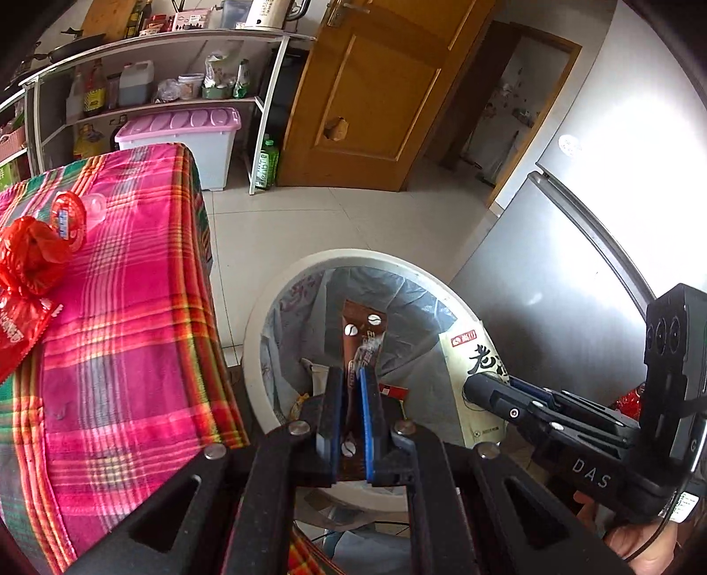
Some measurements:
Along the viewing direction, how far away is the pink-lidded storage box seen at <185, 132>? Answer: 72.5 centimeters or so.
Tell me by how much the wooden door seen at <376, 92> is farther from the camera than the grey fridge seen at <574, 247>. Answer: 58.3 centimeters more distance.
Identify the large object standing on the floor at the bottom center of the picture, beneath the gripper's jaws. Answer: It is a round trash bin lined with a plastic bag.
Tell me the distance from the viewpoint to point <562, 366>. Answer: I'd say 41.7 centimeters.
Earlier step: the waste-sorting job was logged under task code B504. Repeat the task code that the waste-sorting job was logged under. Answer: The waste-sorting job was logged under task code B504.
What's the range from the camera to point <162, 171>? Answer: It's roughly 20.5 centimeters from the lens.
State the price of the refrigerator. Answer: Can't tell from the photo.
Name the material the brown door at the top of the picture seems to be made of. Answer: Wood, it seems.
